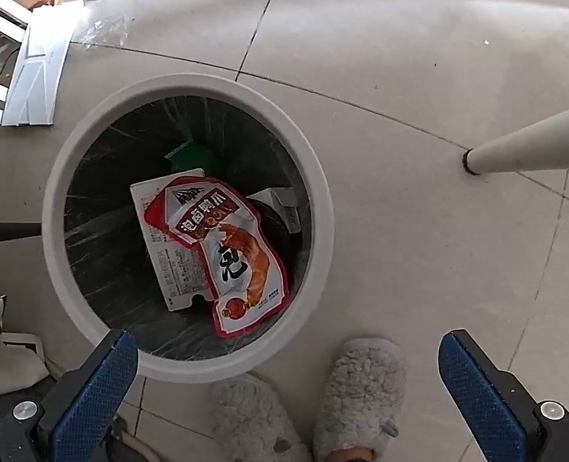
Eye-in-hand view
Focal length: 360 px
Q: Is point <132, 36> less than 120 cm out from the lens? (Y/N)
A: Y
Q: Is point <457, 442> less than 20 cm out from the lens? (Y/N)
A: N
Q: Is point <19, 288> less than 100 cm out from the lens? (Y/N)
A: Y
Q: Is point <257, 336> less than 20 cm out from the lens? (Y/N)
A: N
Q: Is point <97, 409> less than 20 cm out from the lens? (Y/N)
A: Y
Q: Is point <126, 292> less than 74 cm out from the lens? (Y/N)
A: Y
